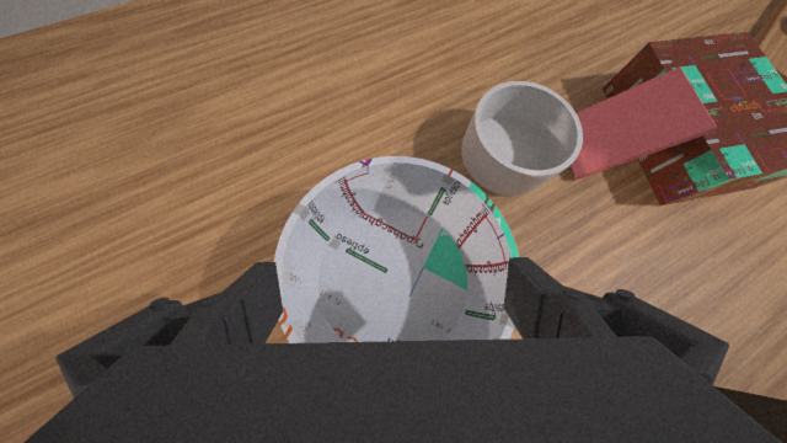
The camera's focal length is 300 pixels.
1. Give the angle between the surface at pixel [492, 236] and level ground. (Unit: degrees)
about 85 deg
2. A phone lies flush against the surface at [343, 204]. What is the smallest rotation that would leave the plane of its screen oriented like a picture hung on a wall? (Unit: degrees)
about 14 deg
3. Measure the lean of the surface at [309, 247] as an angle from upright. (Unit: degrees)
about 14 deg
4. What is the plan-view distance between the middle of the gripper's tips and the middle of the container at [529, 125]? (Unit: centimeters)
about 14.0 centimeters
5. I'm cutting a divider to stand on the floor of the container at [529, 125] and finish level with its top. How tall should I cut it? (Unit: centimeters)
about 3.2 centimeters
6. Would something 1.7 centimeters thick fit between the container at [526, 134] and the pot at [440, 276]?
yes
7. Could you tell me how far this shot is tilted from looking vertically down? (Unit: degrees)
about 18 deg
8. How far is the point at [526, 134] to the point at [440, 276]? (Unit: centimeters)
about 13.1 centimeters
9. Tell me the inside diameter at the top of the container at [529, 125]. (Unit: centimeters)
about 6.5 centimeters
